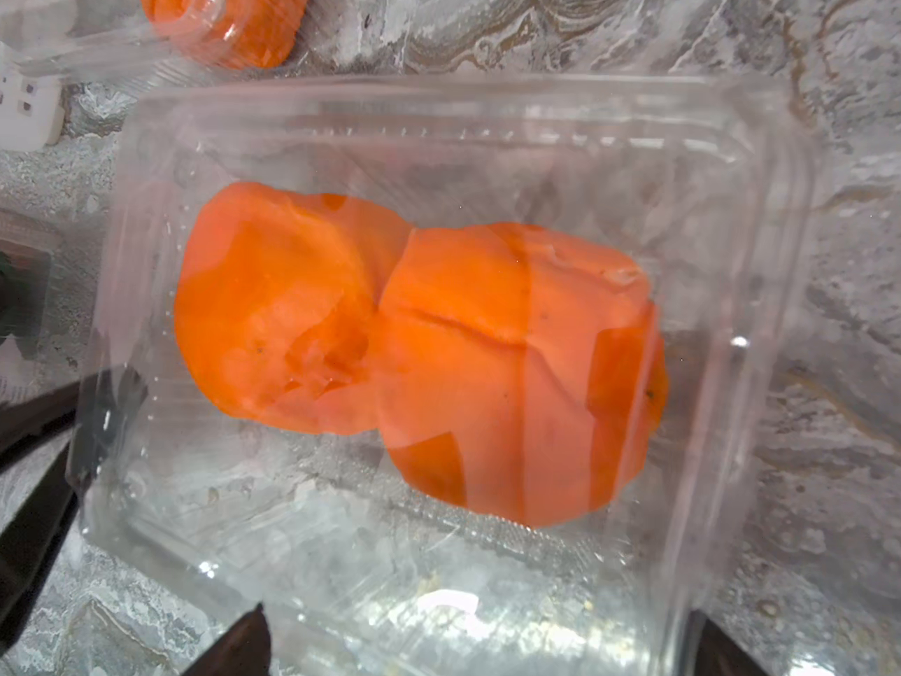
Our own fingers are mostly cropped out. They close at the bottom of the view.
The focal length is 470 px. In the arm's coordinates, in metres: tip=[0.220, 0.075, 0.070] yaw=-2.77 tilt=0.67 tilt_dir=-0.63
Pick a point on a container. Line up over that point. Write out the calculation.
Container: pixel (498, 632)
Going straight down, the gripper lands at: (542, 553)
Error right in the picture ≈ -0.016 m
Error up in the picture ≈ -0.026 m
Picture right, in the arm's axes = (cos(yaw), sin(yaw)) = (cos(-2.77), sin(-2.77)) = (-0.932, -0.363)
Picture up, in the arm's axes = (-sin(yaw), cos(yaw)) = (0.363, -0.932)
Move = error right × picture right + error up × picture up = -0.016 × (-0.932, -0.363) + (-0.026) × (0.363, -0.932) = (0.005, 0.030) m
New position = tip + move = (0.220, 0.075) + (0.005, 0.030) = (0.225, 0.105) m
Distance to move = √(0.005² + 0.030²) = 0.030 m
Lined up already (within 0.02 m)? 0.030 ≥ 0.02, so no
